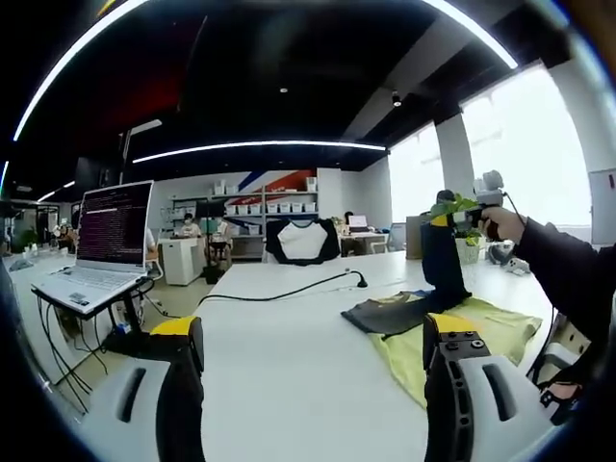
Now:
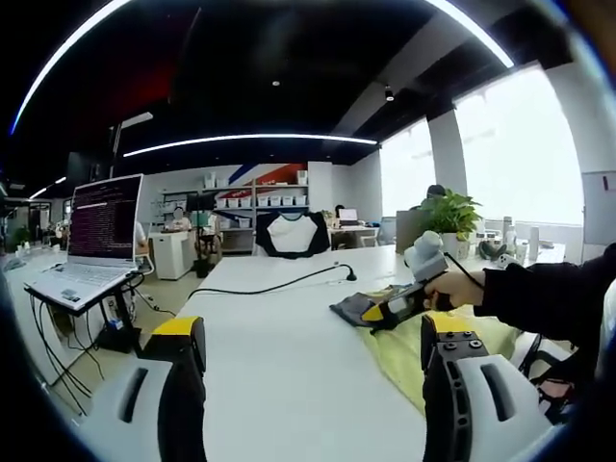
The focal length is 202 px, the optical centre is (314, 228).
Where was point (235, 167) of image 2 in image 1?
[244, 174]
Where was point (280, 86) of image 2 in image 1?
[287, 92]
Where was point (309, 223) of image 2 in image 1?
[319, 230]
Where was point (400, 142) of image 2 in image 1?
[409, 148]
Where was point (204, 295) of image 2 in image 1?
[214, 301]
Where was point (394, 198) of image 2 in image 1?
[403, 204]
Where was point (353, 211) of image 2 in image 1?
[363, 217]
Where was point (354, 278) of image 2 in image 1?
[365, 285]
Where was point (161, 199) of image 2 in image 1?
[170, 205]
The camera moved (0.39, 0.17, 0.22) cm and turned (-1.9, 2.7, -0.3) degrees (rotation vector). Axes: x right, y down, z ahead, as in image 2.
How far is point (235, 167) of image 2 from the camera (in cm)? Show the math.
Same point in image 1: (244, 174)
Lens distortion: too large to triangulate
Depth: about 525.3 cm
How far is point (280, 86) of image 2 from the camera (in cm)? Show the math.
Same point in image 1: (287, 92)
Lens distortion: too large to triangulate
Depth: about 244.1 cm
